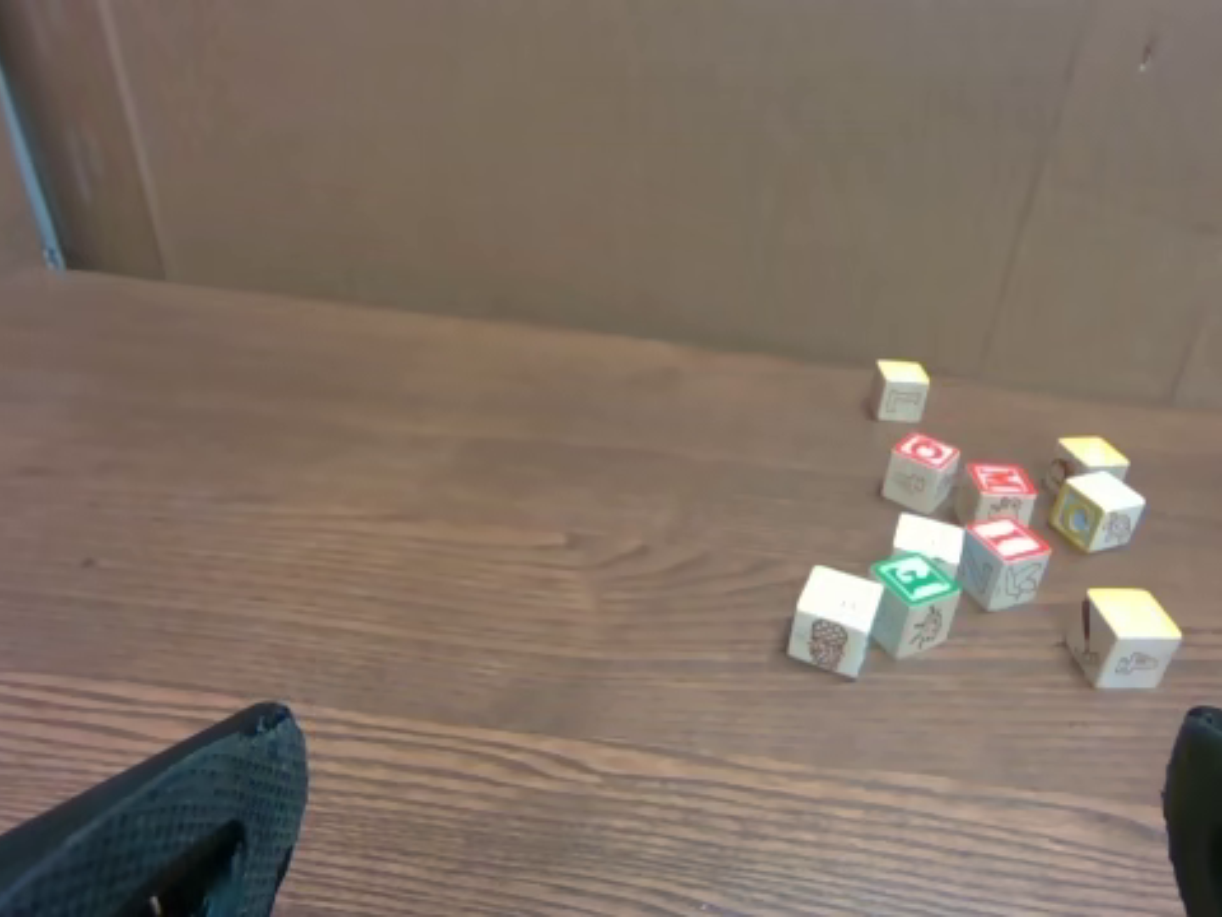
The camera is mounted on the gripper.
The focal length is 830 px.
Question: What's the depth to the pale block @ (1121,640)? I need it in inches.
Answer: 13.2

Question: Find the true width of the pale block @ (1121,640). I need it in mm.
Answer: 45

